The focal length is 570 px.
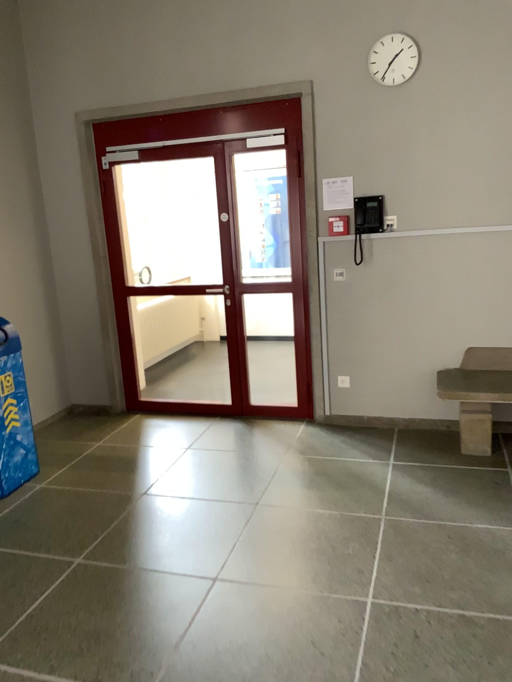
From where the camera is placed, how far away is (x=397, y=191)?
154 inches

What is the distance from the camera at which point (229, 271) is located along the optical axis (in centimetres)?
447

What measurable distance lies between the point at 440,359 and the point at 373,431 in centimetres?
71

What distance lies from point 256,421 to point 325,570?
6.55ft

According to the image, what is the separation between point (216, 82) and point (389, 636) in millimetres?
3620

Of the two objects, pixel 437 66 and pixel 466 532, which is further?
pixel 437 66

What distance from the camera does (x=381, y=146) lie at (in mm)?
3865

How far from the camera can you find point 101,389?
4.95 meters

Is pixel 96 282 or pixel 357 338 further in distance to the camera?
pixel 96 282

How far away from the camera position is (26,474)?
3.66 meters

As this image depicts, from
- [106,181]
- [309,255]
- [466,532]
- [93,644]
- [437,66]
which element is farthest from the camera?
[106,181]

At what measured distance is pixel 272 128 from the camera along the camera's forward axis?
4094mm

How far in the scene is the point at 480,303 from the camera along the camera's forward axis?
12.8 feet

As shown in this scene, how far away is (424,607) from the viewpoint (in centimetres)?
232

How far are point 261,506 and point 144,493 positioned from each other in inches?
29.2

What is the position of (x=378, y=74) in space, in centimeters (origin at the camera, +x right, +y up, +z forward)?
(82, 171, 376)

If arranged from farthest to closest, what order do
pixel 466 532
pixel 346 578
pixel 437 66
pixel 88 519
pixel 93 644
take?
pixel 437 66
pixel 88 519
pixel 466 532
pixel 346 578
pixel 93 644

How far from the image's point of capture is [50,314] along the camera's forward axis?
4.89 metres

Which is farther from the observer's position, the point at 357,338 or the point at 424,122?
the point at 357,338

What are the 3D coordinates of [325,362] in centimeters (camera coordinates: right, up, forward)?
(53, -22, 433)

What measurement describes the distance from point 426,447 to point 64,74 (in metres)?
3.89

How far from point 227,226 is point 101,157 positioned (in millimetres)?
1177

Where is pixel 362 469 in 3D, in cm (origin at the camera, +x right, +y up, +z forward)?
(68, -85, 359)
